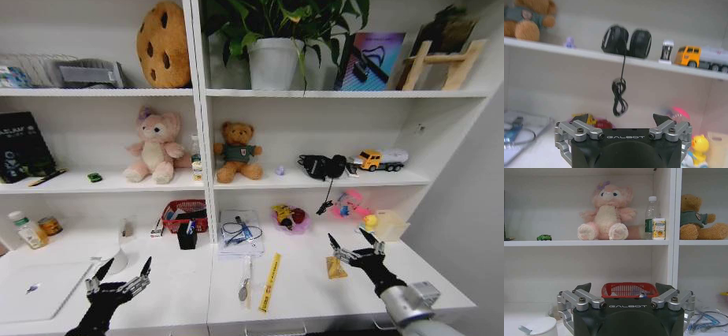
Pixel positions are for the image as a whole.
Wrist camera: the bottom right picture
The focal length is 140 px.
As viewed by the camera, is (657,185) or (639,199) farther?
(639,199)

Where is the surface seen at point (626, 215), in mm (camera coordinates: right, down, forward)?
(40, -162, 577)

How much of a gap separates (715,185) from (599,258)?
70.0 cm

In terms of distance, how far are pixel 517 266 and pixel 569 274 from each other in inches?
11.32

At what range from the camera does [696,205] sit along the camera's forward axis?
1.944 ft

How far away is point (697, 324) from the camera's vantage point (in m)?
0.51

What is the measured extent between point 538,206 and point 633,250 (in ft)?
1.78

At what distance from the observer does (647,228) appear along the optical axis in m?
0.58

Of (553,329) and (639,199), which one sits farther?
(639,199)

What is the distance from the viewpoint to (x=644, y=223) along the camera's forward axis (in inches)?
27.47

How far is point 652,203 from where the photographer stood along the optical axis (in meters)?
0.57

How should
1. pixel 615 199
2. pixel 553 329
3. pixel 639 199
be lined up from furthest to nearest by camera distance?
pixel 639 199
pixel 615 199
pixel 553 329

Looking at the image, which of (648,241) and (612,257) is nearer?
(648,241)

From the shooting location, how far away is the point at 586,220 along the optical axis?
60.9cm

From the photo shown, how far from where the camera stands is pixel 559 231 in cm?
71.7

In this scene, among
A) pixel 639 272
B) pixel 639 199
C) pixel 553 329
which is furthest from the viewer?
pixel 639 272

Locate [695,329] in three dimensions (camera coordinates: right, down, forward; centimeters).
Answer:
(28.9, 27.8, 49.7)

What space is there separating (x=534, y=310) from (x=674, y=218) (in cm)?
76.1

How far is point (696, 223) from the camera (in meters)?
0.58

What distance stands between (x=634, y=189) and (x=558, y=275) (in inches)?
23.93

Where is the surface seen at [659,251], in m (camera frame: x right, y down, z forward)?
(0.186, -0.009, 0.594)

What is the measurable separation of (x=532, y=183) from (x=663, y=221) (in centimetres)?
67.2

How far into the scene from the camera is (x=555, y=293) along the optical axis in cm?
75.5
